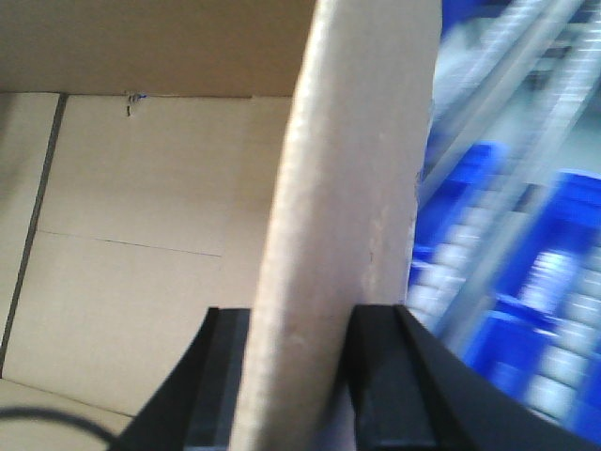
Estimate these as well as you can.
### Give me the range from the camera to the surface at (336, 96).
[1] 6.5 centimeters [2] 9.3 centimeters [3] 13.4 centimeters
[2]

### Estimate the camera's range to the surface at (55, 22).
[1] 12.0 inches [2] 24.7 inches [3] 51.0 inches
[1]

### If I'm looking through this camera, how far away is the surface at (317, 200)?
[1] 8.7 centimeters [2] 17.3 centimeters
[1]

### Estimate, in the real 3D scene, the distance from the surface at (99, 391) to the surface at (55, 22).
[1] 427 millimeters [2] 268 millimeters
[2]

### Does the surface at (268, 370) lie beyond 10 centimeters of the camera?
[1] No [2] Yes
[1]

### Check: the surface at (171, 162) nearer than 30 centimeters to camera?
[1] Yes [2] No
[2]

